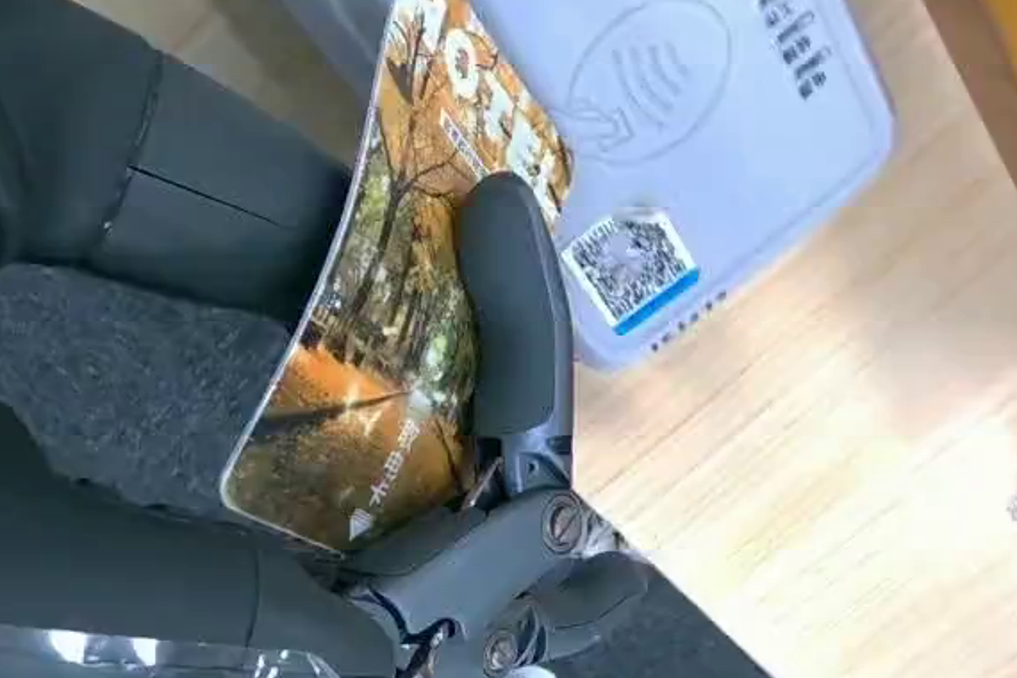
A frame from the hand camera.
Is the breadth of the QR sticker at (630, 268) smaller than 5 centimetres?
Yep
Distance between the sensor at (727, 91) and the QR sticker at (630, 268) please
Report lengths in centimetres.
3.8 centimetres
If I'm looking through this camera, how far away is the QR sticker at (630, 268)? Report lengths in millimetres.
161 millimetres
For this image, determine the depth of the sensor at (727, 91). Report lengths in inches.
5.9 inches
